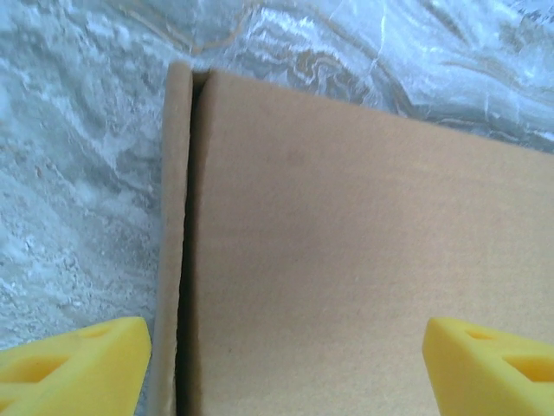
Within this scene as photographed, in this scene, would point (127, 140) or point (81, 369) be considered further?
point (127, 140)

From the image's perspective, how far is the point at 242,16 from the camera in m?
0.18

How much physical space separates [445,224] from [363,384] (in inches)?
3.56

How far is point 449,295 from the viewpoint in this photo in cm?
17.5

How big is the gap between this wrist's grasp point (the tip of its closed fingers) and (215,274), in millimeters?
45

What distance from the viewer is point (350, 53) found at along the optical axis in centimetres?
21.0

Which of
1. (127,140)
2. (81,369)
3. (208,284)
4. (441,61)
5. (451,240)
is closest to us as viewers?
(81,369)

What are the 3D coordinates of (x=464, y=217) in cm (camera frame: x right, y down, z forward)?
(10.0, 0.5, 18.5)

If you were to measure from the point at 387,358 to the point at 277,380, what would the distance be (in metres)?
0.06

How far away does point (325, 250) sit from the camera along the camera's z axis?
0.15 meters

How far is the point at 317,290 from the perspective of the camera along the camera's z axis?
0.474ft

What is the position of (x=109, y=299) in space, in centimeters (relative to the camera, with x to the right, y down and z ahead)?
(-7.1, 3.7, 13.9)

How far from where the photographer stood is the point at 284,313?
0.14m

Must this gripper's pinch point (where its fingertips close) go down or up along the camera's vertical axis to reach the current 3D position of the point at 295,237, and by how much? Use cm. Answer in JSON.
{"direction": "up", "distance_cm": 2.3}

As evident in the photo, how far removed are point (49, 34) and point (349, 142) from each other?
0.14 metres

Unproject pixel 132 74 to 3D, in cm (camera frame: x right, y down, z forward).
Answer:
(-6.8, -6.1, 15.3)

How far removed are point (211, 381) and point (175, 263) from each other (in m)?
0.05

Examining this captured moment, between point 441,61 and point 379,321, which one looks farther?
point 441,61

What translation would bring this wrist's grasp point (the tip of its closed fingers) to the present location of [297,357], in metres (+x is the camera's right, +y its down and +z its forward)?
(0.005, 0.026, 0.045)

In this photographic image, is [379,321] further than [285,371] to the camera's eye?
Yes

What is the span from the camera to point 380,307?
0.16 m

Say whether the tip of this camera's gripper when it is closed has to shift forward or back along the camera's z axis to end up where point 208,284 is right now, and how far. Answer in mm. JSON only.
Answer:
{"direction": "forward", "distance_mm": 34}

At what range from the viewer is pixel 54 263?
132 mm

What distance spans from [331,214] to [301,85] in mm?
84

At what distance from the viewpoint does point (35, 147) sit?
13.4 cm

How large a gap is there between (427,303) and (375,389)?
0.159 ft

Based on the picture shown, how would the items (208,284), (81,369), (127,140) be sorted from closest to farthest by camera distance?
(81,369), (208,284), (127,140)
